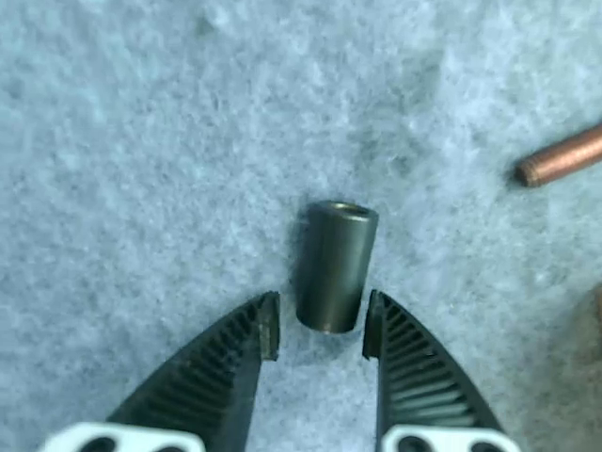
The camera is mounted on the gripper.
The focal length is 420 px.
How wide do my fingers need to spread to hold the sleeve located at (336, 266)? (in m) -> 0.021 m.
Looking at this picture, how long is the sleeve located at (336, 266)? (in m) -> 0.036 m.
